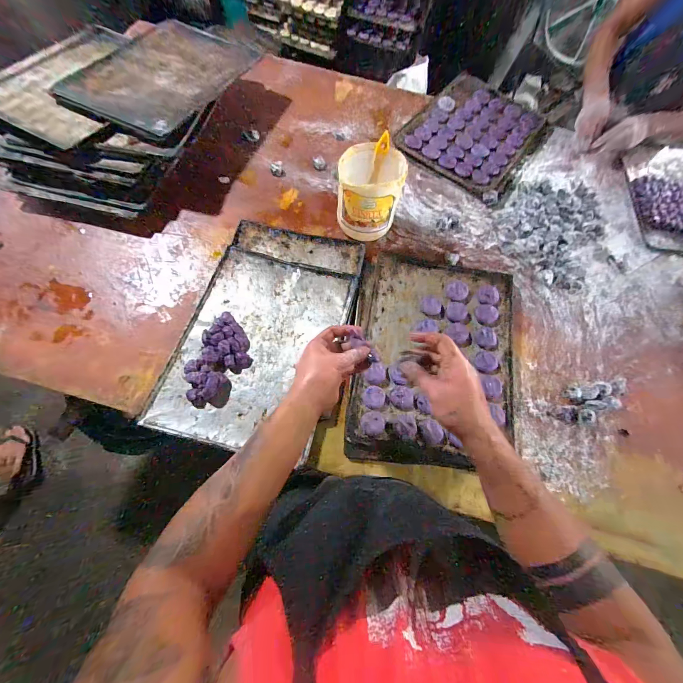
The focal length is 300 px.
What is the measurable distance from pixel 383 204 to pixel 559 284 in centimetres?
49.7

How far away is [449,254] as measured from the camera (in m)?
0.752

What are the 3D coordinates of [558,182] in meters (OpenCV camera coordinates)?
(0.648, -0.476, 0.893)

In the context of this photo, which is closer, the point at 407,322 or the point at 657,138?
the point at 407,322

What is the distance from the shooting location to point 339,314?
2.224ft

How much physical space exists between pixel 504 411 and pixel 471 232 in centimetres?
48.4

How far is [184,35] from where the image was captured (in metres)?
0.823

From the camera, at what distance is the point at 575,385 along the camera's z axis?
66.0 centimetres

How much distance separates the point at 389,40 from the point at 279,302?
5.282 feet

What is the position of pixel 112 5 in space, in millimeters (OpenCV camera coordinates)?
(-1356, -1995, 1770)

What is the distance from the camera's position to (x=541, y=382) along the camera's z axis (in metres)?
0.667

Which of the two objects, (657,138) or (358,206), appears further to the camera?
(657,138)

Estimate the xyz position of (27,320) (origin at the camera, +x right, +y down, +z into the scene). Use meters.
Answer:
(-0.693, -0.047, 0.658)

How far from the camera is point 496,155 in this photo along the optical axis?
35.43 inches

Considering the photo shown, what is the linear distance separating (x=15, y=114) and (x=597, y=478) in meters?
1.539

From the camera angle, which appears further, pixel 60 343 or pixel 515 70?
pixel 515 70

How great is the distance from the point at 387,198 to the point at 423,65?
1.404 meters

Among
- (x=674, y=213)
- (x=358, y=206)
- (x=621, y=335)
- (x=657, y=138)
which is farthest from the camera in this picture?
(x=657, y=138)

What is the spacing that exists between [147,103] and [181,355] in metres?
0.628

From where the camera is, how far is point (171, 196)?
0.743 m

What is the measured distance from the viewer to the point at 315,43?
1500 millimetres

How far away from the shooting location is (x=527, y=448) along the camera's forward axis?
61.5 cm

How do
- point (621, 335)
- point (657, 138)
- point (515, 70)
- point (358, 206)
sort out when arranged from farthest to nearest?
point (515, 70)
point (657, 138)
point (621, 335)
point (358, 206)
